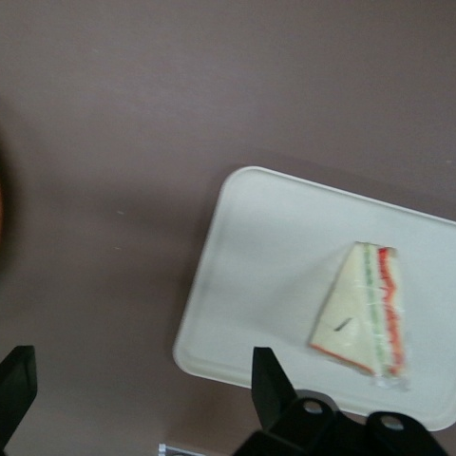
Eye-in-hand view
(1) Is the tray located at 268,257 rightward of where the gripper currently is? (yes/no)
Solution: yes
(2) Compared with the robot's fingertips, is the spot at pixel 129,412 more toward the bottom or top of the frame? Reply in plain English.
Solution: The spot at pixel 129,412 is closer to the bottom edge than the robot's fingertips.
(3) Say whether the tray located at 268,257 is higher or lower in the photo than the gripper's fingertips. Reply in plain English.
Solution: The tray located at 268,257 is higher in the photo.
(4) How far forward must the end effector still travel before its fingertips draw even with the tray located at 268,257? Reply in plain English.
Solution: 26.3 cm.
